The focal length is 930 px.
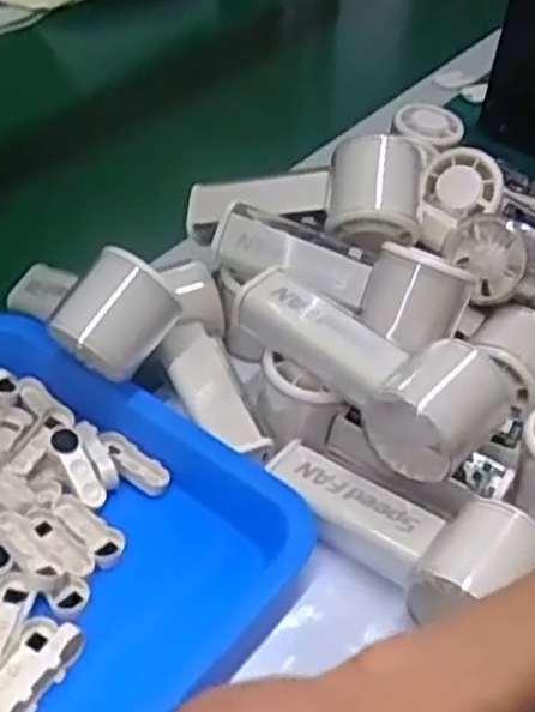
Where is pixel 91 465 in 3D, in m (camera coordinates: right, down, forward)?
(-0.096, 0.060, 0.516)

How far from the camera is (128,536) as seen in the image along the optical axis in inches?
19.66

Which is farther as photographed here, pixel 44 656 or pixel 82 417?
pixel 82 417

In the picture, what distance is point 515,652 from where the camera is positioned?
0.358 m

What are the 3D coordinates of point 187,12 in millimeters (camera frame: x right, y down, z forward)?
(-106, -457, 1218)

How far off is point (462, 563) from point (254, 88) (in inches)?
42.13

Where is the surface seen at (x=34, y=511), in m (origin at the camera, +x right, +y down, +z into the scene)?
(-0.123, 0.082, 0.497)

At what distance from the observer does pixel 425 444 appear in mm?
460

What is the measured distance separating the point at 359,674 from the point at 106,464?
206 millimetres

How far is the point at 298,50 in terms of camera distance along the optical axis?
1395 mm

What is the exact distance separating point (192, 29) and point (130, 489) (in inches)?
35.02

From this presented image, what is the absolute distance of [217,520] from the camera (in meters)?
0.508

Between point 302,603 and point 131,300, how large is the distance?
7.22 inches

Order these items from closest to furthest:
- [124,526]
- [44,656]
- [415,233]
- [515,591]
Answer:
[515,591], [44,656], [124,526], [415,233]

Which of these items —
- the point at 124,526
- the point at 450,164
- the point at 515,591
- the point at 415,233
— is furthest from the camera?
the point at 450,164

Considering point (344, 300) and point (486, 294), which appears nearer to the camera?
point (344, 300)

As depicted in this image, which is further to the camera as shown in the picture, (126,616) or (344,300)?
(344,300)

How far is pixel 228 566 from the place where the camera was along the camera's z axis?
19.29 inches

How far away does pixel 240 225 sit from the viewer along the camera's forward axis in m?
0.560

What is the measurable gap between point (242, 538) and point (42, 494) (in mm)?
112

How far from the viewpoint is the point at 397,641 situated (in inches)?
14.62

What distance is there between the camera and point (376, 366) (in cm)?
49.7

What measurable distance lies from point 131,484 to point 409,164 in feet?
0.823
